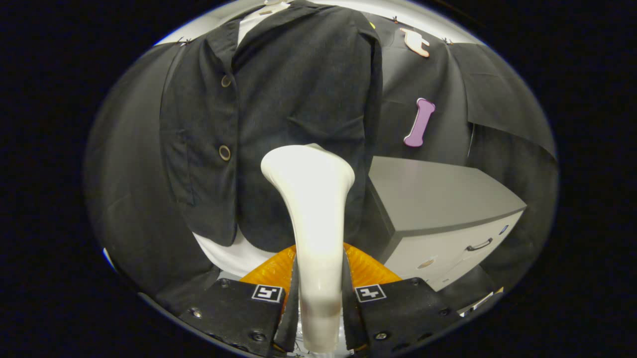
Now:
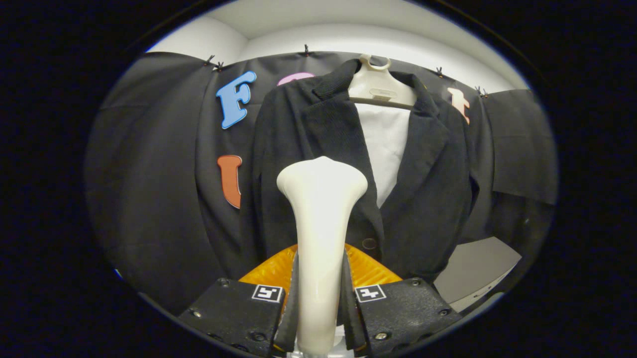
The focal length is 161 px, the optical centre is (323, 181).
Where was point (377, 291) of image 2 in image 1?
on the gripper
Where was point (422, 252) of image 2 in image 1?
[283, 93]
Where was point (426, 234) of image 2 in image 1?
[284, 73]
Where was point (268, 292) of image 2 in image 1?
on the gripper
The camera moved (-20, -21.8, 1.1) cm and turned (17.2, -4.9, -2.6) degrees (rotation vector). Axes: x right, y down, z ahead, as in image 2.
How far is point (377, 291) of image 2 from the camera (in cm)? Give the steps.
In image 1: it moves with the camera, so can't triangulate
Depth by eye ≈ 5.9 cm
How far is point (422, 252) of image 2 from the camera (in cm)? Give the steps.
In image 1: (283, 93)
Lens distortion: too large to triangulate
Depth by eye ≈ 20.6 cm
